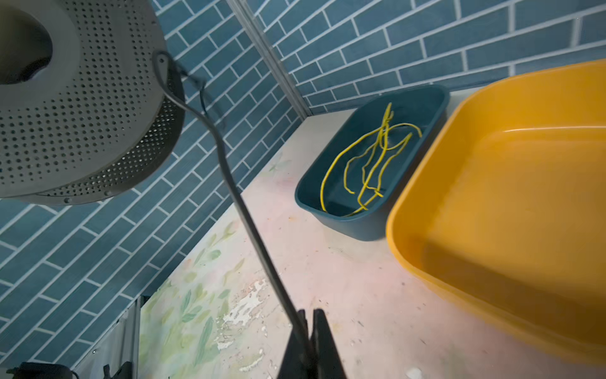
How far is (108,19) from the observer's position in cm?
16.3

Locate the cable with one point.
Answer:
(237,196)

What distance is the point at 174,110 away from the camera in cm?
20.9

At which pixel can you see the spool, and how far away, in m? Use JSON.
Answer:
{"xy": [82, 114], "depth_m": 0.154}

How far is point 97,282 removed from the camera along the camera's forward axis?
53.0 cm

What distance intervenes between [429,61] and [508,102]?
8.66 inches

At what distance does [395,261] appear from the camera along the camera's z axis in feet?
0.822

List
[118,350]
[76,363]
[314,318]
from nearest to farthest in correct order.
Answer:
[314,318] < [118,350] < [76,363]

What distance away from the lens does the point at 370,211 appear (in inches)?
9.02

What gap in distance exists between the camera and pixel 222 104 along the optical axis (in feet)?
2.061

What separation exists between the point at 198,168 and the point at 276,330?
501 millimetres

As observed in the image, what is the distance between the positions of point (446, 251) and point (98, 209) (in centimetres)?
70.5

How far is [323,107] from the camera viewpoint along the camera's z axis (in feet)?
2.351

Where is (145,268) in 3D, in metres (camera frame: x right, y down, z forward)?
(-0.448, 0.181, 0.586)

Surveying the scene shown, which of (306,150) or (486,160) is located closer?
(486,160)

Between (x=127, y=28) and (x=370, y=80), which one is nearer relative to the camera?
(x=127, y=28)

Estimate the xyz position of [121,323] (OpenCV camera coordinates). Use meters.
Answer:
(-0.483, 0.300, 0.548)

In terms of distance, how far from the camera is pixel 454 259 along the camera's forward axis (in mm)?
214

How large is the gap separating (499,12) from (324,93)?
0.427 m
